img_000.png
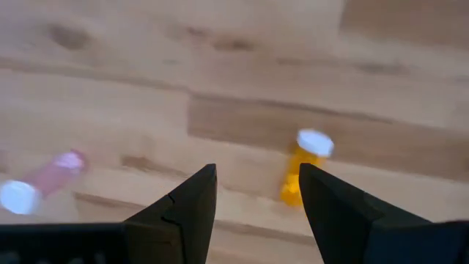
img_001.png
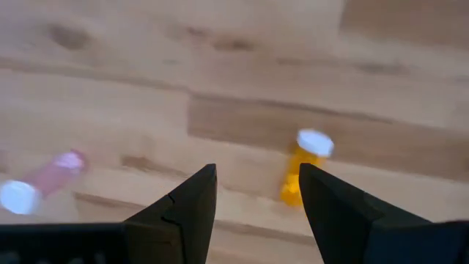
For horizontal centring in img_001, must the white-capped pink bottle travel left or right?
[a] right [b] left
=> [a] right
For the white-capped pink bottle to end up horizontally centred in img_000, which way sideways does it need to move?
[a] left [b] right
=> [b] right
